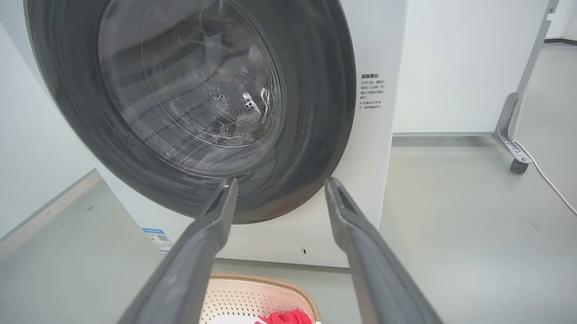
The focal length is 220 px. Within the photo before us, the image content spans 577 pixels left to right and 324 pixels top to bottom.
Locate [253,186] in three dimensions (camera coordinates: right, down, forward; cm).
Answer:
(-6.6, 1.2, 41.7)

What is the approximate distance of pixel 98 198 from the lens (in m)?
1.043

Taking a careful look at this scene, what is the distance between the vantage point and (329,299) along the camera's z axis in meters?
0.541

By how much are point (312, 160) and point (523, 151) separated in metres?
0.987

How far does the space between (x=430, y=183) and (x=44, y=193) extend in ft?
5.113

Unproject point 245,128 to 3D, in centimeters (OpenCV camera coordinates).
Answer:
(-7.9, -9.7, 41.4)

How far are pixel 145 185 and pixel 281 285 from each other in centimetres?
33.7

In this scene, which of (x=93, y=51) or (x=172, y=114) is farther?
(x=172, y=114)

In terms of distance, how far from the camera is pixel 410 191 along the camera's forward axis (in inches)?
32.04

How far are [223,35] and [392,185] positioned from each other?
76.4 centimetres

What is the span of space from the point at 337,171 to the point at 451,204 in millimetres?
576

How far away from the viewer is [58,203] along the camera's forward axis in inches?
36.75

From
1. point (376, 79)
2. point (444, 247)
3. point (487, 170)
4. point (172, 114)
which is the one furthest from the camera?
point (487, 170)

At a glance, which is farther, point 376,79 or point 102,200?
point 102,200

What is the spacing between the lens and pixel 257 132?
400 mm

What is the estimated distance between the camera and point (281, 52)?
28.7cm

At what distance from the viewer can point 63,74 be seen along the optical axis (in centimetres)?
34.5

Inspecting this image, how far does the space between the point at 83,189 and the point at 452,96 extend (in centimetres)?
169.1

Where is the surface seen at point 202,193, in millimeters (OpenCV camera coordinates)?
(-167, 26, 432)

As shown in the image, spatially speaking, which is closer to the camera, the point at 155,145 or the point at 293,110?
the point at 293,110

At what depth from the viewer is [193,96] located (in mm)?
402

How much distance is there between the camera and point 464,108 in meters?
0.864

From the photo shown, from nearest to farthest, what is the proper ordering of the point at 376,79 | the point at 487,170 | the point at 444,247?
the point at 376,79 → the point at 444,247 → the point at 487,170
